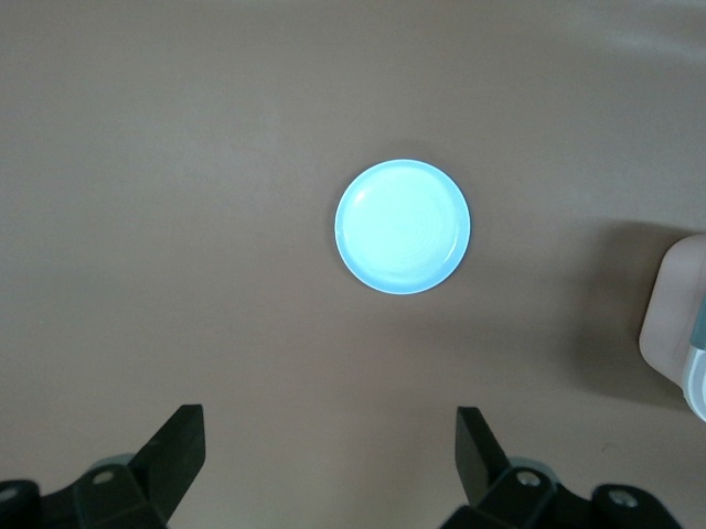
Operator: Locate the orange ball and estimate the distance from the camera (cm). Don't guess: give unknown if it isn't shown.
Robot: unknown
